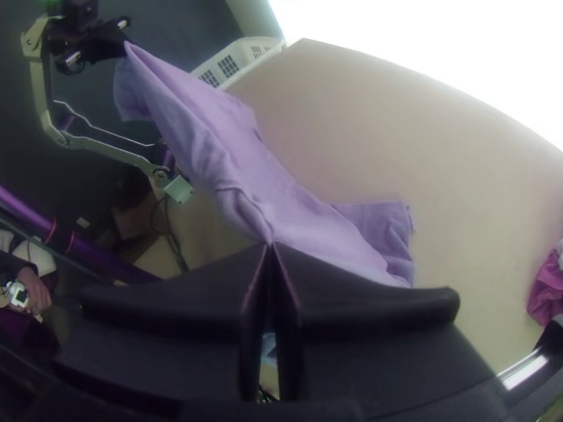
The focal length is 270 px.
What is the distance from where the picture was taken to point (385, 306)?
1.58 inches

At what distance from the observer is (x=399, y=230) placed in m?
0.415

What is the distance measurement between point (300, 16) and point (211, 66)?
1.611 feet

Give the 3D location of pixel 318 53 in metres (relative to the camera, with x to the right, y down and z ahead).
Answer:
(0.130, -0.523, 0.783)

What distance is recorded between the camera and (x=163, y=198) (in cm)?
69.2

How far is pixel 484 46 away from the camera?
458mm

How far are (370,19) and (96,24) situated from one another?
2.748ft

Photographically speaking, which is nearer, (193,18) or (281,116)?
(281,116)

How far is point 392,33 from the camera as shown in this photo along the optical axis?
2.274ft

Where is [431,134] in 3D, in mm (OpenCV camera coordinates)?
(322, -153, 494)

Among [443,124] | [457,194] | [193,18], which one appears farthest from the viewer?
[193,18]

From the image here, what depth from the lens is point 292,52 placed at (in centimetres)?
84.4

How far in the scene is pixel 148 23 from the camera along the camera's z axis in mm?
1187

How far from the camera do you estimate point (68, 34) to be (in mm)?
244

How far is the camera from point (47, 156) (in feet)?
4.462

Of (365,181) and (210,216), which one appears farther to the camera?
(210,216)

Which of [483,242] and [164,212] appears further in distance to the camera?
[164,212]

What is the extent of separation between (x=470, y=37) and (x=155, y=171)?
0.908 meters

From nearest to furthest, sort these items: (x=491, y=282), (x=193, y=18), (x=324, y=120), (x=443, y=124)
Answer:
(x=491, y=282) → (x=443, y=124) → (x=324, y=120) → (x=193, y=18)

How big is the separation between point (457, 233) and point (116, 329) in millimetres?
482

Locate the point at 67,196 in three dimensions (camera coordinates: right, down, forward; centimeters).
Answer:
(-167.0, -5.7, 161.5)

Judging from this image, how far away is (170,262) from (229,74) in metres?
1.004

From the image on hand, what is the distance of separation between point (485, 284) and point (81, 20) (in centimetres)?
75.7
